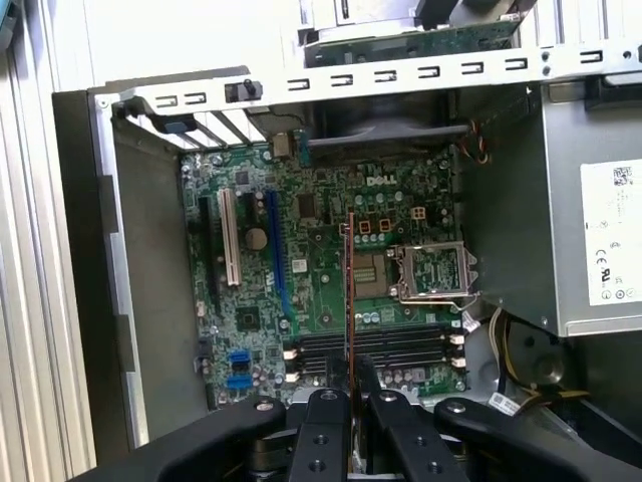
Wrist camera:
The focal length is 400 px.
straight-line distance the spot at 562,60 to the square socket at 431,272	20 cm
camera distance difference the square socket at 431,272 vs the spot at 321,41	7 cm
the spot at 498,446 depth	9 cm
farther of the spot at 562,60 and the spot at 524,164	The spot at 524,164
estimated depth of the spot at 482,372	38 cm
